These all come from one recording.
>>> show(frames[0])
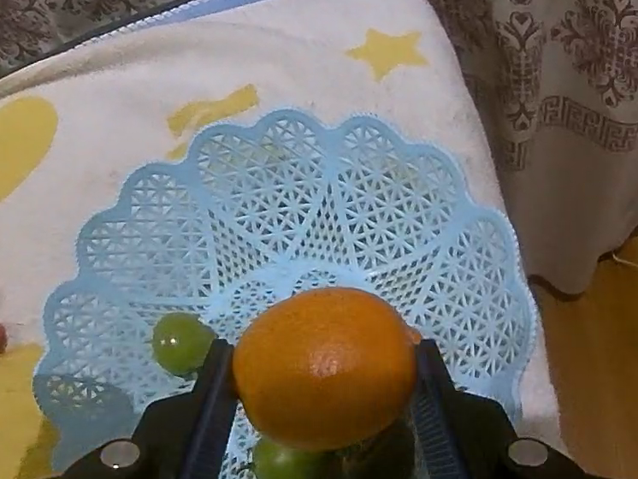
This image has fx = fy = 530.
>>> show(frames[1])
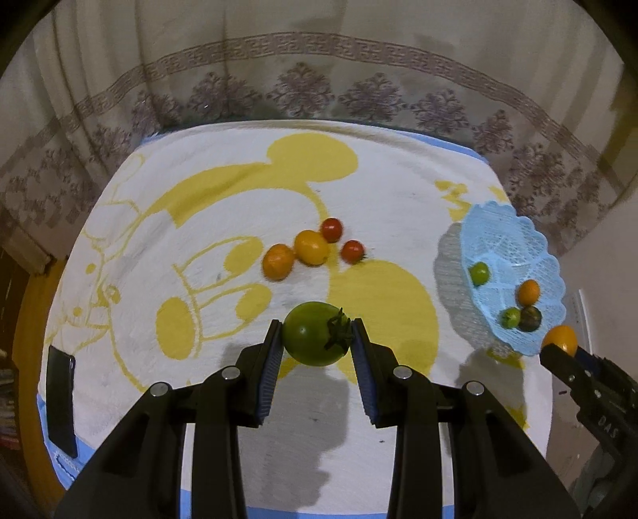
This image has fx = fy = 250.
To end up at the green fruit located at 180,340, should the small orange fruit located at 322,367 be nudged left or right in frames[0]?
left

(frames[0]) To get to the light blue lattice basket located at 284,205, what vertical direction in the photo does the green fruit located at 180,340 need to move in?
up

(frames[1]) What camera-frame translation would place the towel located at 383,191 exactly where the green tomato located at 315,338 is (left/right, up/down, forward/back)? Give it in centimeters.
left by 9.9, down by 13.8, back by 23.8

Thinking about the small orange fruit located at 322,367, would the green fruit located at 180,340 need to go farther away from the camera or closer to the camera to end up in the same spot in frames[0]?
closer

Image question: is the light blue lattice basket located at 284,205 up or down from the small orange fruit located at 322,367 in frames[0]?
up

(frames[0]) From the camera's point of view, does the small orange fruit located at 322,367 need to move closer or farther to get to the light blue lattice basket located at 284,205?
farther

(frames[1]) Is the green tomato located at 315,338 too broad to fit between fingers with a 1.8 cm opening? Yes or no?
Yes

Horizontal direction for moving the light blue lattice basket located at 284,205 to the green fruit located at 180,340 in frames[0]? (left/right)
left

